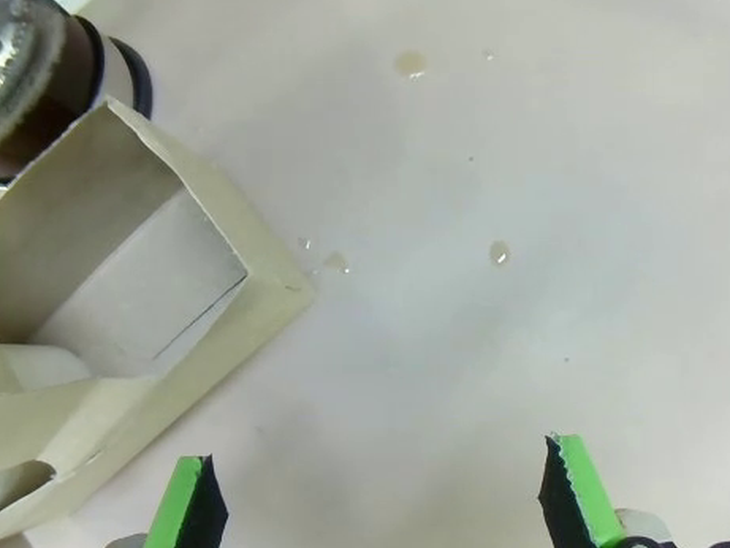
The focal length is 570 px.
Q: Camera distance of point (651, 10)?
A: Estimated at 24.0 cm.
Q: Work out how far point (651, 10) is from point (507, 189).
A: approx 12.5 cm
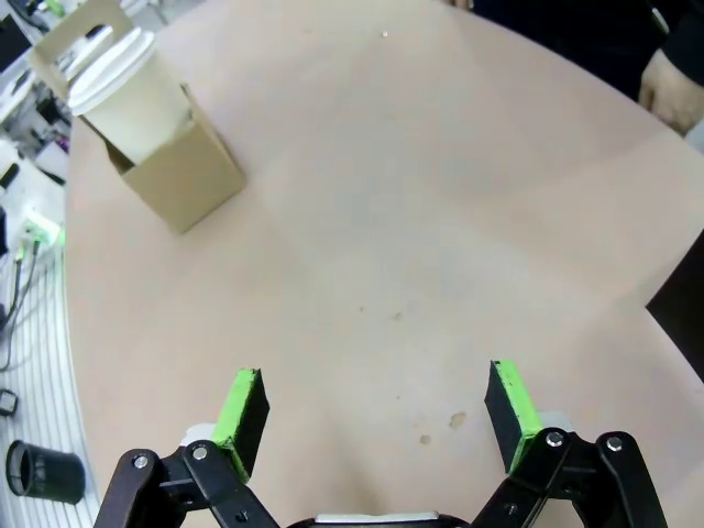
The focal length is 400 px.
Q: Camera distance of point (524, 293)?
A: Estimated at 24.8 cm.
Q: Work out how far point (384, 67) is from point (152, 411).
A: approx 40.9 cm
